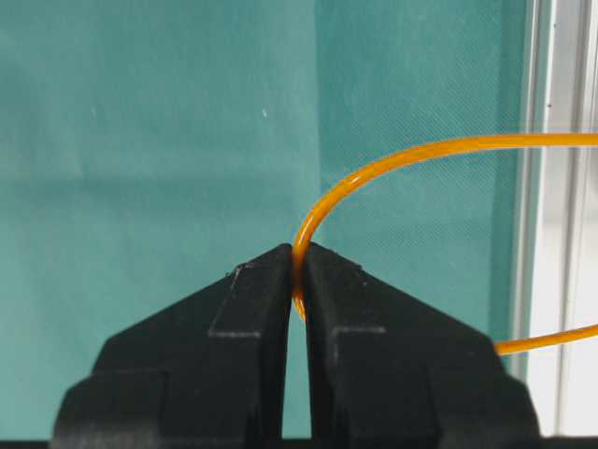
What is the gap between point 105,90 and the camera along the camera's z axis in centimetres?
27.3

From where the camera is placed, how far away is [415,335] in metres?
0.09

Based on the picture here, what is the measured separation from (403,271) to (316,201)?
0.177 ft

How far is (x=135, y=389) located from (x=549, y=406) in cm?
26.1

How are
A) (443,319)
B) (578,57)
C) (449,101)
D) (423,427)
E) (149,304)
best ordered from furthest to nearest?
(149,304) > (449,101) > (578,57) > (443,319) > (423,427)

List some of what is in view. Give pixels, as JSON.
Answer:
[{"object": "rubber", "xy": [392, 164]}]

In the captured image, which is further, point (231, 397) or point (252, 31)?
point (252, 31)

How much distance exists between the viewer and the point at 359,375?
0.248 feet

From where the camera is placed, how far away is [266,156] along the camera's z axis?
27.8cm

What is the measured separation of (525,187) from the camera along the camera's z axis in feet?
0.90

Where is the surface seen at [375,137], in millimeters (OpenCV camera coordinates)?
(36, -43, 273)

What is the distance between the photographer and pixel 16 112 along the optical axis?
0.28 m

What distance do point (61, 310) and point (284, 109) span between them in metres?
0.15

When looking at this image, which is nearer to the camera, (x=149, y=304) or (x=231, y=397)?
(x=231, y=397)

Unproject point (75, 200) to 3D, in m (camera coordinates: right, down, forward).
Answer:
(-0.105, -0.016, 0.289)

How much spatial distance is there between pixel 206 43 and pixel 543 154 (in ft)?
0.50

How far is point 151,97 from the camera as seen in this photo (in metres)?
0.27

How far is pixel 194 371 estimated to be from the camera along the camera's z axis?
7.4cm
